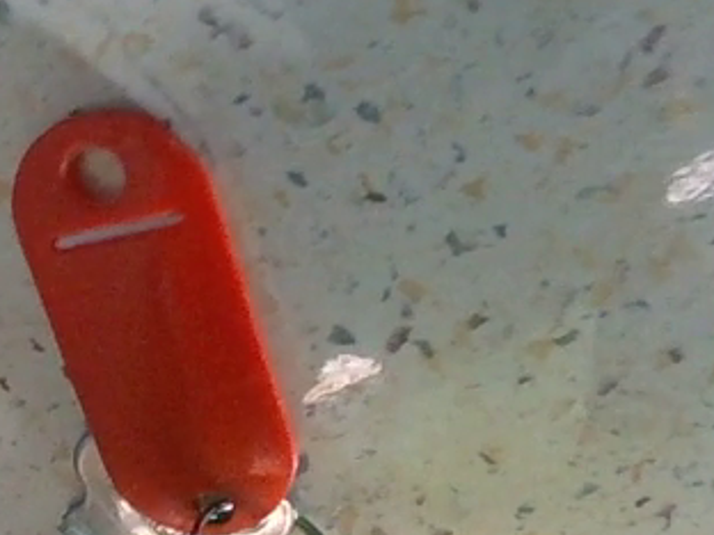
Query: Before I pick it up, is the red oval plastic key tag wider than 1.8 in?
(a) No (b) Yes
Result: (a) No
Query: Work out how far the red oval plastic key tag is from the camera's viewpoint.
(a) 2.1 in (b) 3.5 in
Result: (b) 3.5 in
